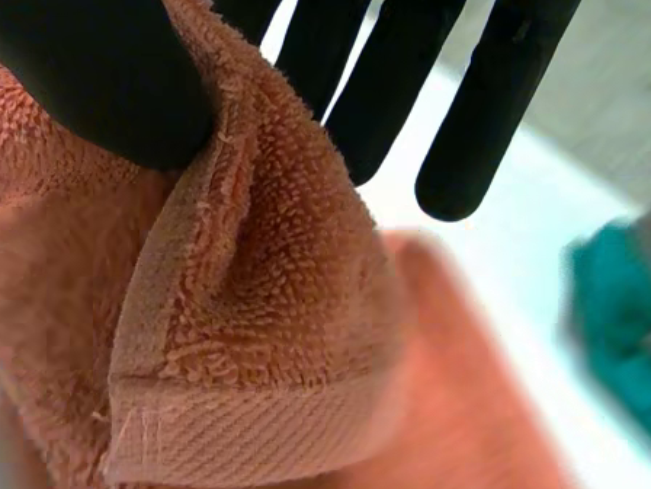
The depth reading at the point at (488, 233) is 0.36 m.
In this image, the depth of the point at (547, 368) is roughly 0.28 m.
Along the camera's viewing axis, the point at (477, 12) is 0.63 m out.
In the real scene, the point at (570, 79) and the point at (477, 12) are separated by 0.12 m, point to point.
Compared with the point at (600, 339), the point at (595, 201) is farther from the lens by 0.28 m.
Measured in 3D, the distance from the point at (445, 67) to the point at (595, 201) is 0.22 m.
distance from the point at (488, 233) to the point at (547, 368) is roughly 0.10 m
